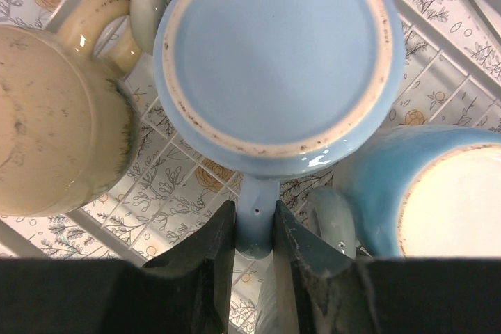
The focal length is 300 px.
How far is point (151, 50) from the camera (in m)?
0.172
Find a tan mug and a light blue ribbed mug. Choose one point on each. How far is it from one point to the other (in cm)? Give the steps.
Tan mug: at (49, 122), depth ≈ 13.2 cm
Light blue ribbed mug: at (277, 71), depth ≈ 9.7 cm
Offset in the image plane ≈ 9.9 cm
Depth offset = 13.2 - 9.7 = 3.5 cm
Total distance = √(offset in the image plane² + depth offset²) = √(9.9² + 3.5²) = 10.5 cm
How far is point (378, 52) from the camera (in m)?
0.095
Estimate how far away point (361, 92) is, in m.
0.095
